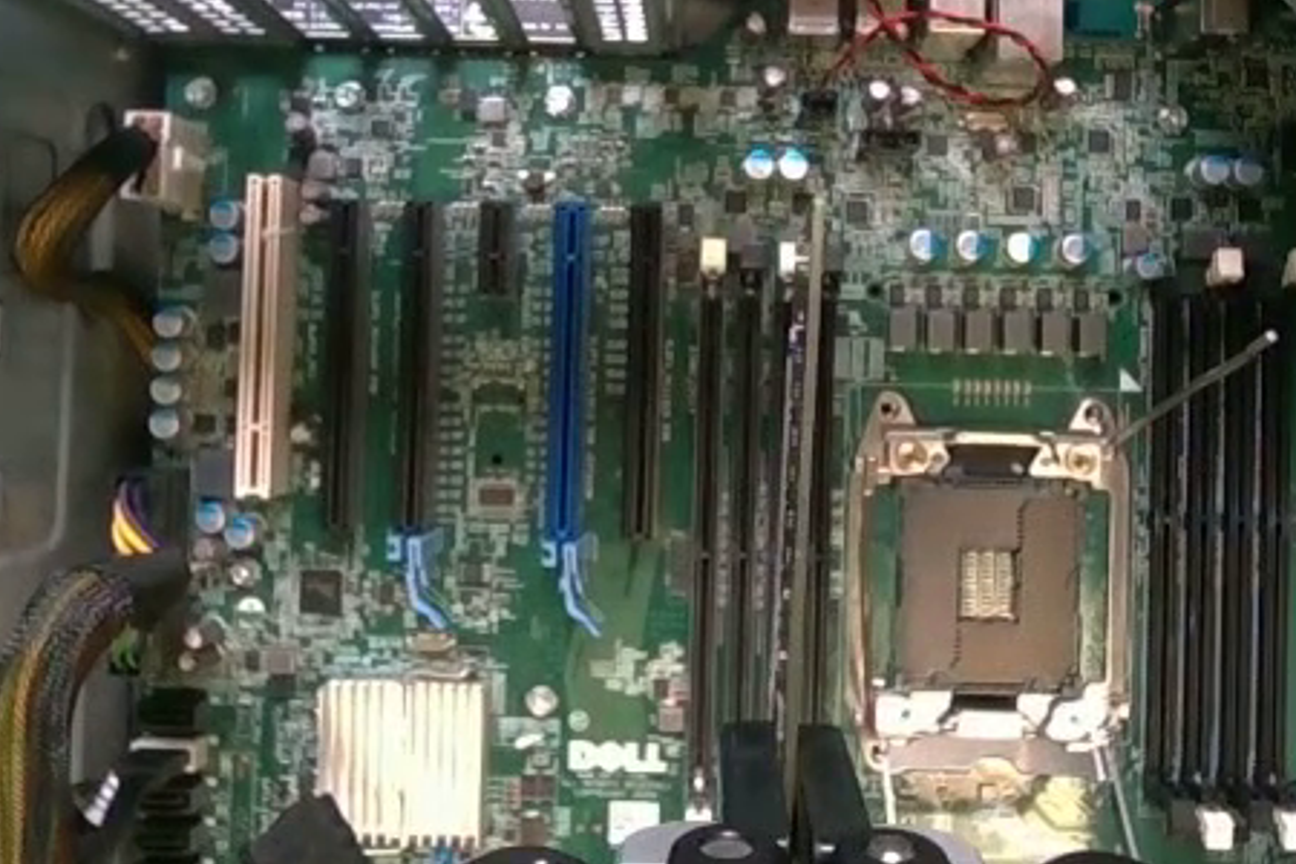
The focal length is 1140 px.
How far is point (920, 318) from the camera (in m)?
0.314
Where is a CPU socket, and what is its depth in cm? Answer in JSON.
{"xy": [980, 591], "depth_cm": 31.3}
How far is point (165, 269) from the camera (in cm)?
31.5
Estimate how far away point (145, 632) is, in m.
0.285
